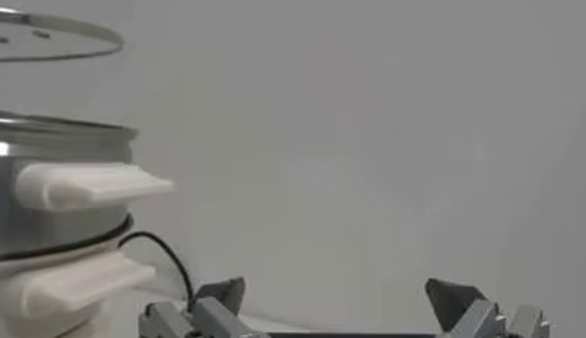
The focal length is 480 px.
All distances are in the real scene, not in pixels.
**Measure how far the spot at pixel (266,147) and the spot at pixel (499,3) are from each other.**
30.6 cm

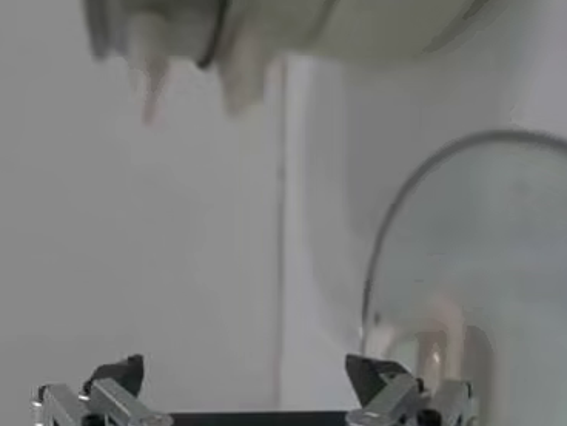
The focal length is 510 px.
**Measure how far the lid seen at (553,298) and the spot at pixel (247,397) are from each other.**
50.2 cm

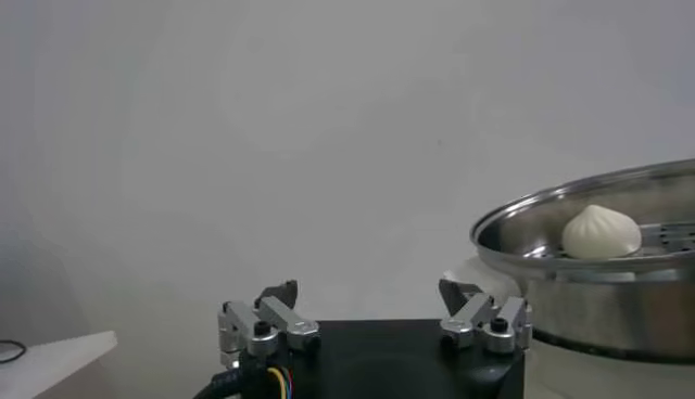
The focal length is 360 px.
**Measure how far the spot at pixel (66,180) and the placed bun seen at (601,232) are from each other.**
84.9 cm

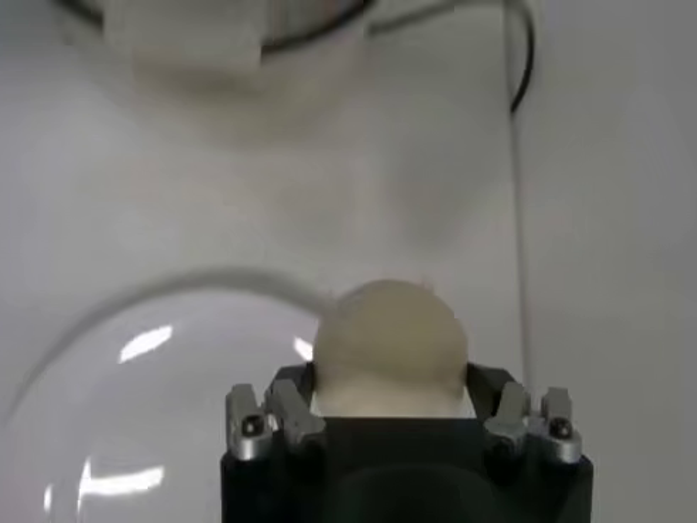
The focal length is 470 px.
**Measure how far the spot at pixel (100,155) and the spot at pixel (339,476) are from each other.**
39.7 cm

